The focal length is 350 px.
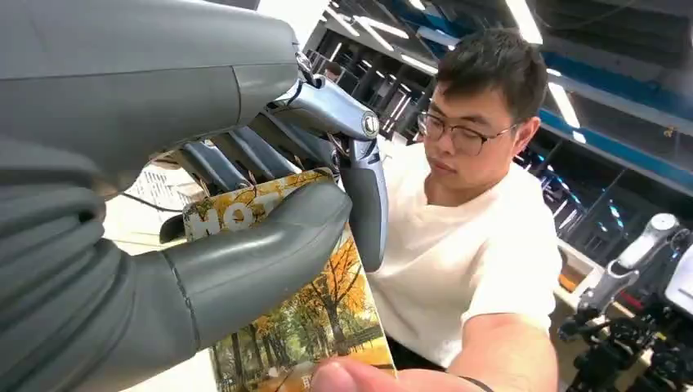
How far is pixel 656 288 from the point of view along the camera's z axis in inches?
53.06

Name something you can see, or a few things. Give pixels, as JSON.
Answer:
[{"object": "card", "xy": [327, 314]}]

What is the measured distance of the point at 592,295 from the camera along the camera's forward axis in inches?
59.93

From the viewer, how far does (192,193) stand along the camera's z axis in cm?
57.0

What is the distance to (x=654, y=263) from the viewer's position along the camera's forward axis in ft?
4.569

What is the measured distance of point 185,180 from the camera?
22.30 inches
